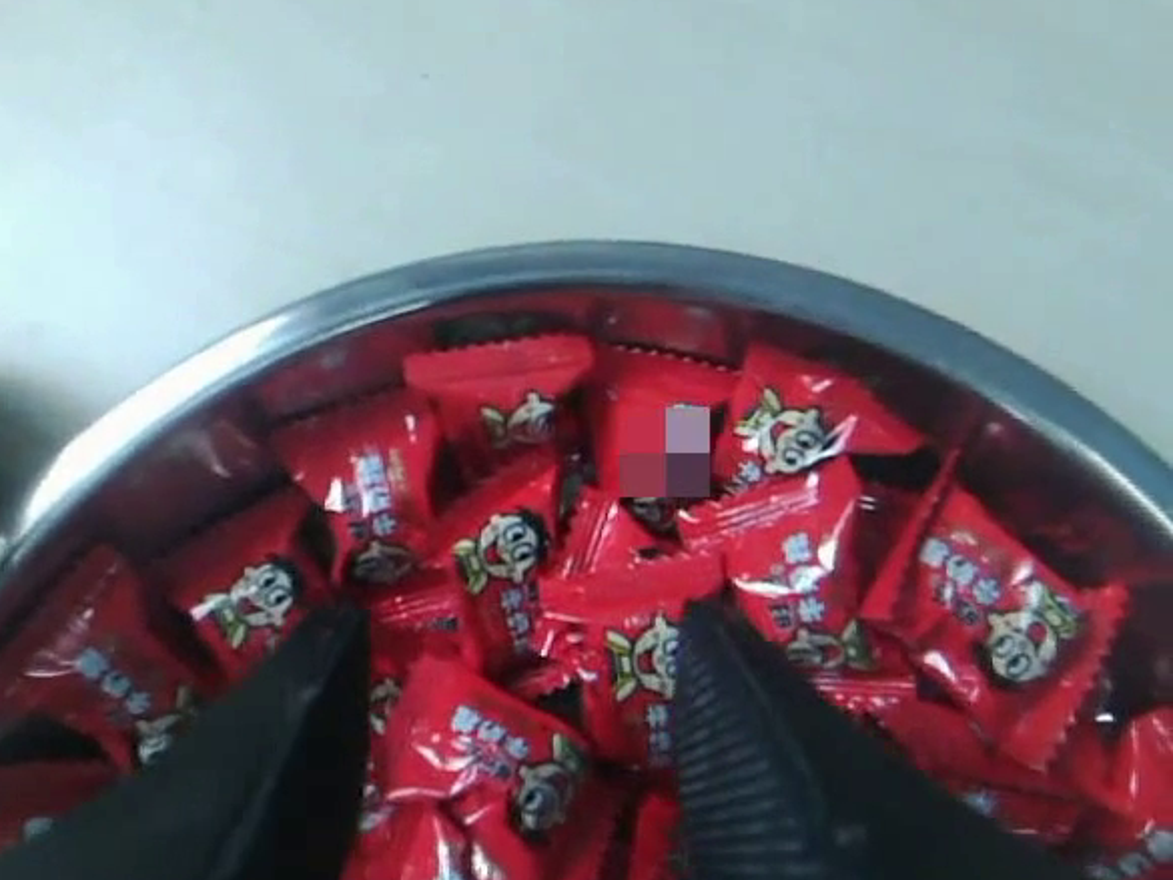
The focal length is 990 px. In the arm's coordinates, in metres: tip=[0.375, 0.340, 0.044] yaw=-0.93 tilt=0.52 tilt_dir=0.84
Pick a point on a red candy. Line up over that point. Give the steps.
Red candy: pixel (359, 458)
Spot straight below the gripper: (548, 641)
Error right in the image: about -0.033 m
Error up in the image: about 0.030 m
Image right, in the arm's axes = (cos(yaw), sin(yaw)) = (cos(-0.93), sin(-0.93)) = (0.598, -0.802)
Image up, in the arm's axes = (-sin(yaw), cos(yaw)) = (0.802, 0.598)
Move = error right * image right + error up * image up = -0.033 * (0.598, -0.802) + 0.030 * (0.802, 0.598) = (0.004, 0.044) m
Target = tip + move = (0.375, 0.340) + (0.004, 0.044) = (0.379, 0.384) m
Length of the move = sqrt(0.004^2 + 0.044^2) = 0.044 m
Already lined up (within 0.02 m)? 0.044 >= 0.02, so no
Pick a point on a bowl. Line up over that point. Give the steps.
Bowl: pixel (177, 454)
Spot straight below the gripper: (548, 641)
Error right in the image: about -0.060 m
Error up in the image: about 0.028 m
Image right, in the arm's axes = (cos(yaw), sin(yaw)) = (cos(-0.93), sin(-0.93)) = (0.598, -0.802)
Image up, in the arm's axes = (-sin(yaw), cos(yaw)) = (0.802, 0.598)
Move = error right * image right + error up * image up = -0.060 * (0.598, -0.802) + 0.028 * (0.802, 0.598) = (-0.013, 0.065) m
Target = tip + move = (0.375, 0.340) + (-0.013, 0.065) = (0.362, 0.405) m
Length of the move = sqrt((-0.013)^2 + 0.065^2) = 0.066 m
Already lined up (within 0.02 m)? 0.066 >= 0.02, so no
